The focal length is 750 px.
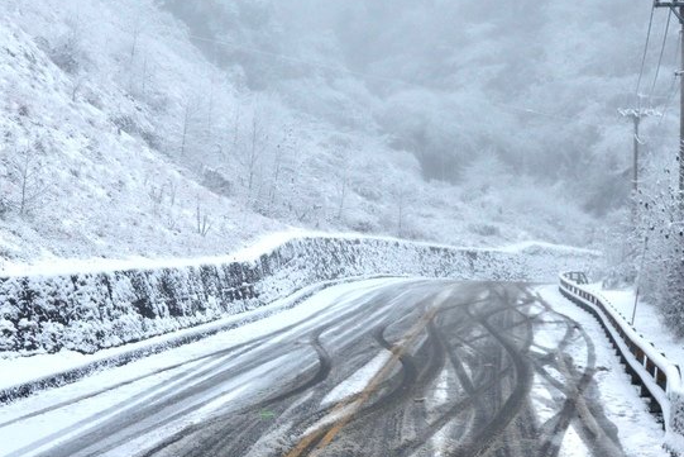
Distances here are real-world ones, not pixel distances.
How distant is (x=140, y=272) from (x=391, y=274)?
88.7 ft

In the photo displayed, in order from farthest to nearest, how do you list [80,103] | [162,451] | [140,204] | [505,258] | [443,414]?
[505,258], [80,103], [140,204], [443,414], [162,451]

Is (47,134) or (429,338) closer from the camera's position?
(429,338)

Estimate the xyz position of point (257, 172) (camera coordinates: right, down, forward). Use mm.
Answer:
(-6649, -4291, 58736)

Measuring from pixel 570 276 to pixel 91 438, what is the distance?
3649 cm

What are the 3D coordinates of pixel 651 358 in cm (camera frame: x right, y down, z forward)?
(422, 178, 1025)

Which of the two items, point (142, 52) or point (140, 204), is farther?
point (142, 52)

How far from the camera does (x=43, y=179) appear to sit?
22723 mm

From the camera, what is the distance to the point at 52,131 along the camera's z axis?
29345mm

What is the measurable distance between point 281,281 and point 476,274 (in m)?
34.0

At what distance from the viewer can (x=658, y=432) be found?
27.6 ft

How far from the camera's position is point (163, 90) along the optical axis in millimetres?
65436

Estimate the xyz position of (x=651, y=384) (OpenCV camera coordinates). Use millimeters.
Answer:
(4085, 2062, 9913)

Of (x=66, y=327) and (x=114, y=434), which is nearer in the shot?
(x=114, y=434)

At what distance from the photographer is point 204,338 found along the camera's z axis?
1524 cm

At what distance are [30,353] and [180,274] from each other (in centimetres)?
539

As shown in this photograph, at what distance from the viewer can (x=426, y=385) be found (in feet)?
35.4

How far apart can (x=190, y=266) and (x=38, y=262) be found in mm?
3190

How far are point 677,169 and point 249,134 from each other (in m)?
55.7

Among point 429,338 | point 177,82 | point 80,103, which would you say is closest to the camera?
point 429,338

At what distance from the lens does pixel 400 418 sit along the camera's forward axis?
28.6 feet

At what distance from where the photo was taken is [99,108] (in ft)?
135

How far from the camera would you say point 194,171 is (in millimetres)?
45029
